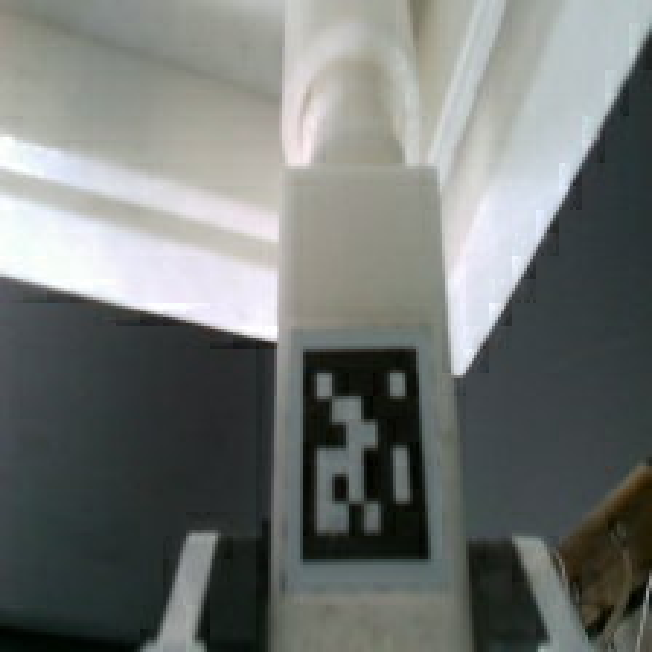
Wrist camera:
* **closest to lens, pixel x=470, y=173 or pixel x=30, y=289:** pixel x=470, y=173
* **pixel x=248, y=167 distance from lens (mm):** 128
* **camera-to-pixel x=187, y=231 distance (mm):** 128
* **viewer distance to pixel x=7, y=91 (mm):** 116
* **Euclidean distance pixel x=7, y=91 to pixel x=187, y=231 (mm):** 48
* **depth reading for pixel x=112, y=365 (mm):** 203
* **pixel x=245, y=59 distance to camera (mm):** 129
